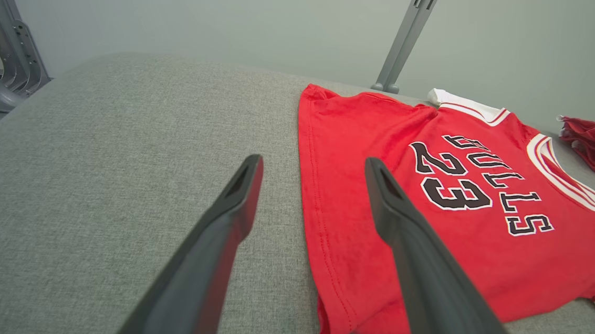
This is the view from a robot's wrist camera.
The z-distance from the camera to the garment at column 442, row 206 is 250 millimetres.
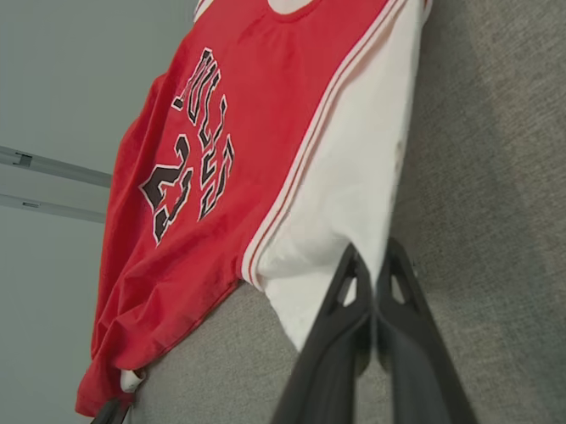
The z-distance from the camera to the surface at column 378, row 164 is 127 millimetres.
